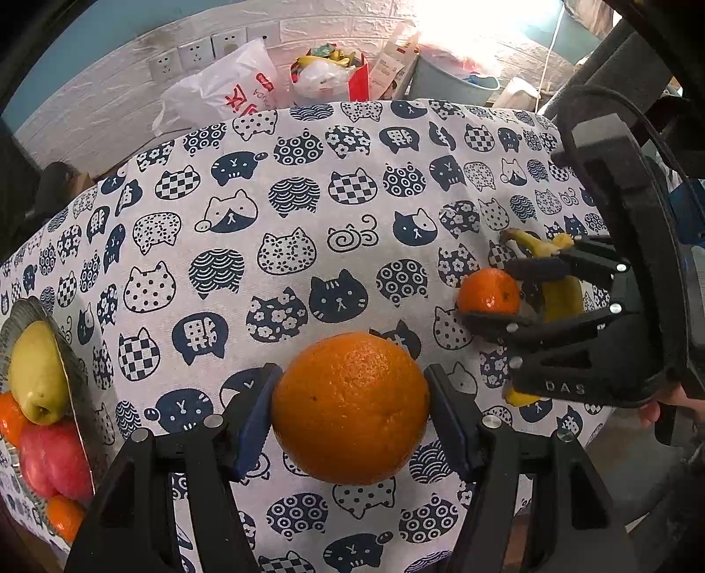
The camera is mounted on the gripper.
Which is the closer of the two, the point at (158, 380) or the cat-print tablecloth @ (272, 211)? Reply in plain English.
The point at (158, 380), I think.
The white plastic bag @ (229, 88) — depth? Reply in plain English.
40.3 cm, roughly.
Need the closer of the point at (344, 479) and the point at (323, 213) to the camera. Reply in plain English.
the point at (344, 479)
